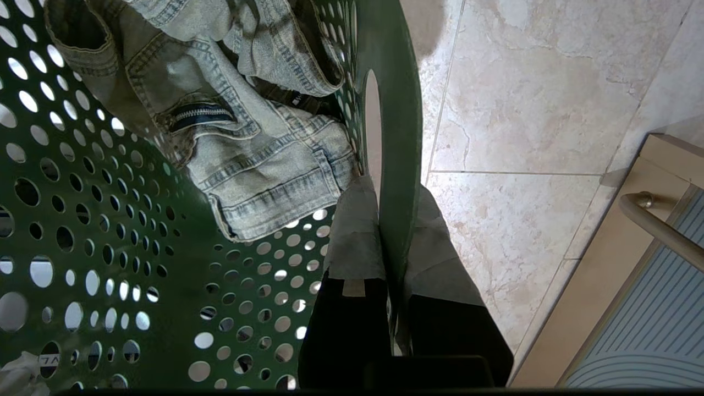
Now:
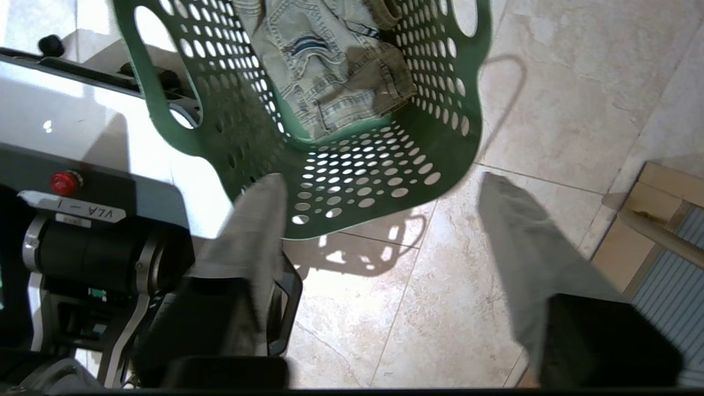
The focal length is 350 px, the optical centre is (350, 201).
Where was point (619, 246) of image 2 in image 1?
[621, 226]
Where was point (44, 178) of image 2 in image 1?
out of view
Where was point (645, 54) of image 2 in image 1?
[643, 14]
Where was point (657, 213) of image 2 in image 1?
[663, 192]
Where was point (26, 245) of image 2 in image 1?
out of view
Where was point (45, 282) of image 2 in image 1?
out of view
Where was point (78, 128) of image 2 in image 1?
out of view
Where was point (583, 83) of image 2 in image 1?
[569, 63]
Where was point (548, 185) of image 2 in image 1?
[539, 178]
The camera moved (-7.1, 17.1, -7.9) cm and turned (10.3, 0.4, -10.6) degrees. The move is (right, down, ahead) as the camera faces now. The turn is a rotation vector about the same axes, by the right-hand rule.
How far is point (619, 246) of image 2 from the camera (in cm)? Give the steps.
In image 1: (621, 226)
Lens distortion: small
Without the rotation = (621, 226) rotated by (-10.3, -0.4, 10.6) degrees = (613, 342)
Shift in y = 342 - 246 = 96 px
Pixels from centre = 342 - 201 = 141 px
Depth = (focal length * move down - pixels from centre * move ahead) / shift = (350 * 17.1 - 141 * (-7.9)) / 96 = (5985 - (-1113.9)) / 96 = 7098.9 / 96 = 73.9 cm
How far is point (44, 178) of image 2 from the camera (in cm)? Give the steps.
In image 1: out of view, so can't triangulate
Estimated depth ~ 41.9 cm
